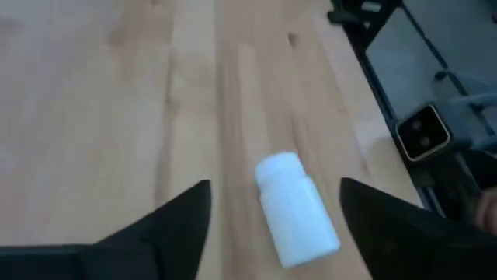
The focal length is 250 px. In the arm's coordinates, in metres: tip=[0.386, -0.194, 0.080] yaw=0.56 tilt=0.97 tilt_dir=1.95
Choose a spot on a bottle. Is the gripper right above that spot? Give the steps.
Bottle: pixel (306, 240)
Spot straight below the gripper: (234, 236)
Gap right in the picture ≈ 0.038 m
Gap up in the picture ≈ -0.009 m
Picture right, in the arm's axes = (cos(yaw), sin(yaw)) = (cos(0.56), sin(0.56)) = (0.847, 0.531)
Picture up, in the arm's axes = (-sin(yaw), cos(yaw)) = (-0.531, 0.847)
Move = gap right * picture right + gap up * picture up = 0.038 * (0.847, 0.531) + (-0.009) * (-0.531, 0.847) = (0.037, 0.013) m
Target = tip + move = (0.386, -0.194) + (0.037, 0.013) = (0.423, -0.181) m
Length of the move = sqrt(0.037^2 + 0.013^2) = 0.039 m
Lined up (within 0.02 m)? 0.039 >= 0.02, so no
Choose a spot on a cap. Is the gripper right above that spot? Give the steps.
Cap: pixel (280, 164)
Spot straight below the gripper: (234, 236)
Gap right in the picture ≈ 0.027 m
Gap up in the picture ≈ 0.045 m
Picture right, in the arm's axes = (cos(yaw), sin(yaw)) = (cos(0.56), sin(0.56)) = (0.847, 0.531)
Picture up, in the arm's axes = (-sin(yaw), cos(yaw)) = (-0.531, 0.847)
Move = gap right * picture right + gap up * picture up = 0.027 * (0.847, 0.531) + 0.045 * (-0.531, 0.847) = (-0.001, 0.052) m
Target = tip + move = (0.386, -0.194) + (-0.001, 0.052) = (0.385, -0.142) m
Length of the move = sqrt((-0.001)^2 + 0.052^2) = 0.052 m
Lined up (within 0.02 m)? 0.052 >= 0.02, so no
